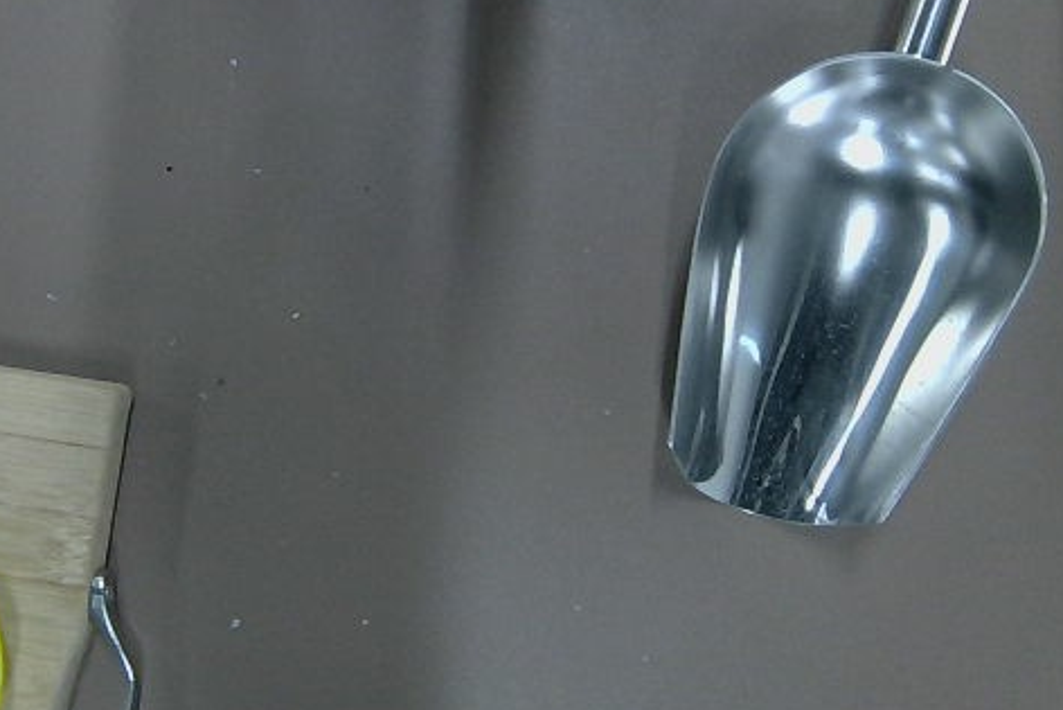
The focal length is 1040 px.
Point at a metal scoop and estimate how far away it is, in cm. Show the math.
Pixel: (865, 246)
Edges: (792, 80), (1044, 225)
Apparent size = √((1044 - 792)² + (225 - 80)²) = 291 px
True size ≈ 8.3 cm
Distance = focal length · true size / apparent size = 1040 · 8.3 / 291 = 29.7 cm
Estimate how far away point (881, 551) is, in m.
0.339
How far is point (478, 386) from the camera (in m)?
0.351
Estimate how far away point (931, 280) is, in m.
0.315
